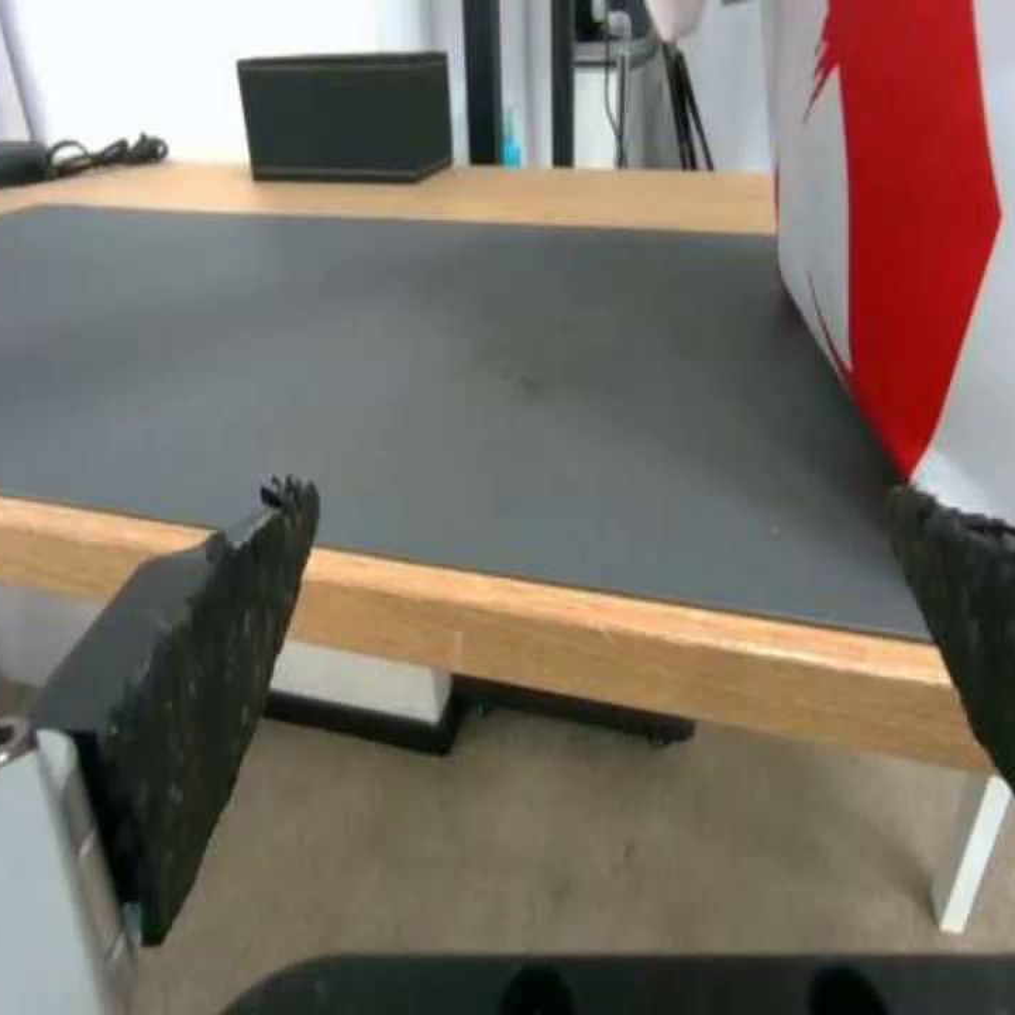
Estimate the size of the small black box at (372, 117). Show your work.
True size ≈ 22.3 cm
Endpoints: (245, 117), (448, 117)
Size in pixels = 448 - 245 = 203 px
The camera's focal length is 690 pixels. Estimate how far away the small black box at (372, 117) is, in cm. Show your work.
Distance = focal length * true size / size in pixels = 690 * 22.3 / 203 = 75.8 cm
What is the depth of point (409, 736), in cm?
122.6
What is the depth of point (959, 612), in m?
0.106
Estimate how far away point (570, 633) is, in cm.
22.8
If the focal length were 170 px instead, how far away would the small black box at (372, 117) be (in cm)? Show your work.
Distance = focal length * true size / size in pixels = 170 * 22.3 / 203 = 18.7 cm
